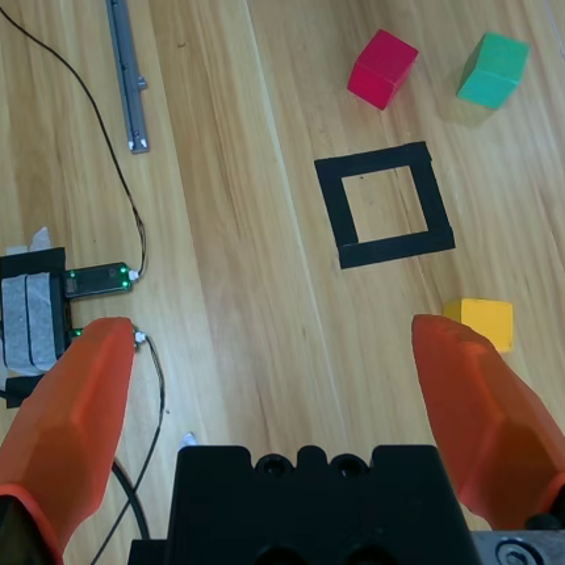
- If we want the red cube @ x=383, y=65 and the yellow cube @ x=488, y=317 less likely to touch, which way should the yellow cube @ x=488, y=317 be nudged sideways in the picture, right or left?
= right
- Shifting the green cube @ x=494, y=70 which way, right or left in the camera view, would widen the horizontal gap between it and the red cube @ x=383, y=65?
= right
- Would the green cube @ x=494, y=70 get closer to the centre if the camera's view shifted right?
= yes
